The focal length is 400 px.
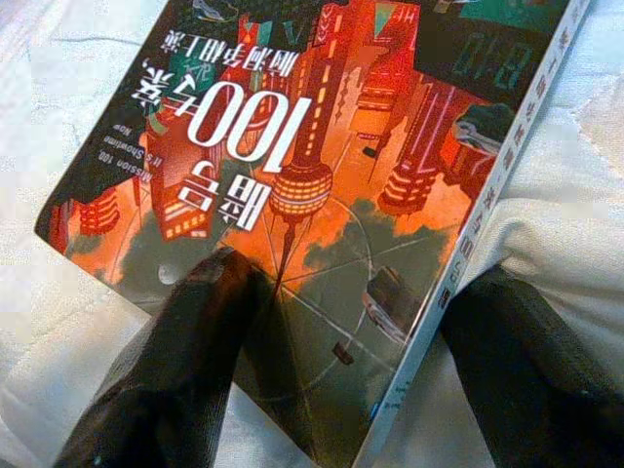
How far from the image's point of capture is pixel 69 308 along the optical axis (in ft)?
0.43

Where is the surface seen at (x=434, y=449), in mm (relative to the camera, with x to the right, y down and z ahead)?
(26, 46, 84)

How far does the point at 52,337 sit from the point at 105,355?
2.4cm

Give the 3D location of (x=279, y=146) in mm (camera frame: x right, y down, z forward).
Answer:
(-9, -24, 112)

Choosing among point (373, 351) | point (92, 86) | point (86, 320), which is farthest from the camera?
point (92, 86)

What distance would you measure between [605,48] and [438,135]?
0.04m

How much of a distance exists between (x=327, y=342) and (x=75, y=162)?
11.4 cm

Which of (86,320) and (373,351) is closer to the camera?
(373,351)

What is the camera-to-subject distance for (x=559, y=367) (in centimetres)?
6.2

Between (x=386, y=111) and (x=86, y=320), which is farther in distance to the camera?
(x=86, y=320)

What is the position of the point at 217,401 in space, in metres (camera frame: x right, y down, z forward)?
(-0.018, 0.032, 0.074)

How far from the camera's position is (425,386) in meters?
0.09

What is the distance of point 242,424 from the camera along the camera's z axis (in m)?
0.10

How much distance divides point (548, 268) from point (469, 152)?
0.03 meters

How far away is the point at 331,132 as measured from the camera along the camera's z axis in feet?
0.34

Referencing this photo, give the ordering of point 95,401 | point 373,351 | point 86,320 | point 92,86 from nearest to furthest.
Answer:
point 95,401 → point 373,351 → point 86,320 → point 92,86

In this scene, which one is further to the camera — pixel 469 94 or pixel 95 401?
pixel 469 94

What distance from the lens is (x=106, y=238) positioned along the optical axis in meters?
0.13

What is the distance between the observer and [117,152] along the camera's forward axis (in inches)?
5.23

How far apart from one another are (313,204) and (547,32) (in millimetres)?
64

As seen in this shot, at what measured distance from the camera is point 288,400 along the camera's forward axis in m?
0.09

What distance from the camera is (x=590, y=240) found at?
3.06 inches

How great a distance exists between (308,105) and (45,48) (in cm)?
15.9
